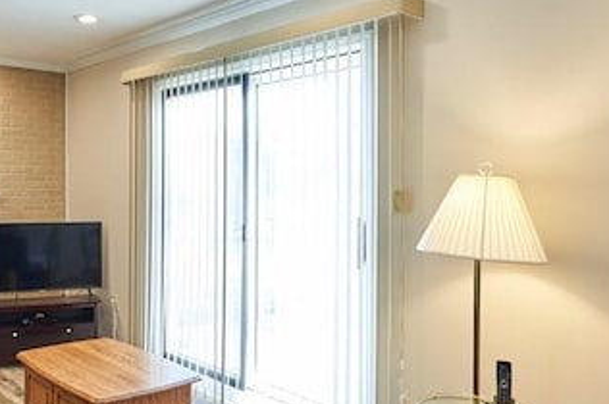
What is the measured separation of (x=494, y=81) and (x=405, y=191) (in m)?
0.60

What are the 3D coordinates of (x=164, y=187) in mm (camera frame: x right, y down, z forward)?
(-989, -102, 4046)

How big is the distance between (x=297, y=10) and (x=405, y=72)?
798 millimetres

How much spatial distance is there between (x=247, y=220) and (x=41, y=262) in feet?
6.49

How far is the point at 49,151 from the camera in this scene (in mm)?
5056

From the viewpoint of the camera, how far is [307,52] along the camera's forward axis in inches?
123

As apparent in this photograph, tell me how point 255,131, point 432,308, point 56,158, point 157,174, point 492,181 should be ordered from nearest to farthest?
point 492,181
point 432,308
point 255,131
point 157,174
point 56,158

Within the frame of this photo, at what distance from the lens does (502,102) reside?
258 centimetres

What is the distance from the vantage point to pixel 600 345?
7.81 feet

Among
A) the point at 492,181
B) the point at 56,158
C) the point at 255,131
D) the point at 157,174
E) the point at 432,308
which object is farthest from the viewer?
the point at 56,158

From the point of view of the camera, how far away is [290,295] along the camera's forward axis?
3.30 meters

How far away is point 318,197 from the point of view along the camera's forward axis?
312 centimetres

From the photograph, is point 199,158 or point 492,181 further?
point 199,158

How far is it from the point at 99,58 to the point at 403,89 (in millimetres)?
2930

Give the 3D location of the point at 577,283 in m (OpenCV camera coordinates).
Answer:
(0.98, 0.30, 2.43)

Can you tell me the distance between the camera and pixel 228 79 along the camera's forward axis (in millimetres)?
3570

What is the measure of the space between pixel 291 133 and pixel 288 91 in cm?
24

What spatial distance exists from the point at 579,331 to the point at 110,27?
335cm

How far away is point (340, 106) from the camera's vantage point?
3.00 m

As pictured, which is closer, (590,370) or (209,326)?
(590,370)

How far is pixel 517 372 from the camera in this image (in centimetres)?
257

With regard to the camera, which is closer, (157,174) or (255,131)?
(255,131)

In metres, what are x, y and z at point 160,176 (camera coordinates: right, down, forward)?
(-1.02, -0.18, 4.06)
